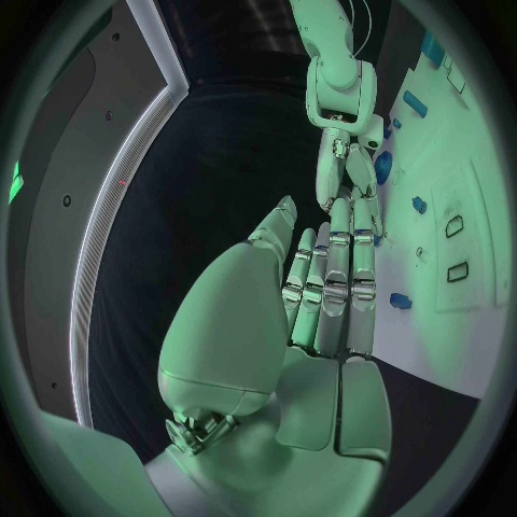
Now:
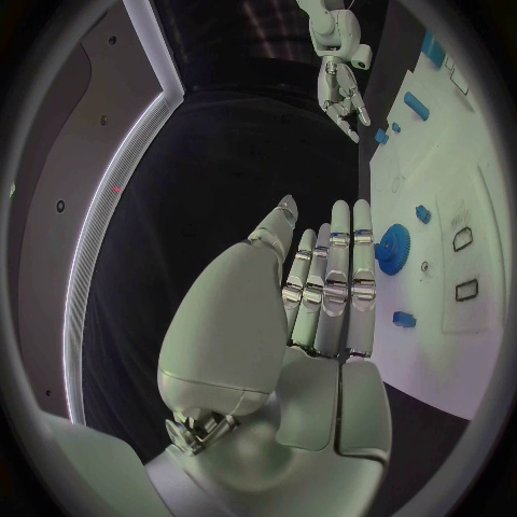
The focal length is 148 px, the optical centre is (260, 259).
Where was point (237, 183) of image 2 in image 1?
[243, 176]
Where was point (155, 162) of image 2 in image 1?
[161, 155]
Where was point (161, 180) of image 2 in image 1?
[167, 173]
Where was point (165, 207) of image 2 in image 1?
[171, 199]
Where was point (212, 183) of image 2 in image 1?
[218, 176]
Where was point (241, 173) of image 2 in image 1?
[247, 167]
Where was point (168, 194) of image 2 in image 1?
[174, 187]
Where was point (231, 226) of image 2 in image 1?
[236, 218]
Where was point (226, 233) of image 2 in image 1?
[232, 224]
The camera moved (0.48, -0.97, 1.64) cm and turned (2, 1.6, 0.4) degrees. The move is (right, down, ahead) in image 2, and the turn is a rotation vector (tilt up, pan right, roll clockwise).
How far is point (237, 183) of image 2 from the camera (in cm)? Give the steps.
In image 1: (243, 176)
Lens distortion: too large to triangulate
Estimated depth: about 67.7 cm
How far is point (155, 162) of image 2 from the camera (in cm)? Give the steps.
In image 1: (161, 155)
Lens distortion: too large to triangulate
Estimated depth: about 77.6 cm
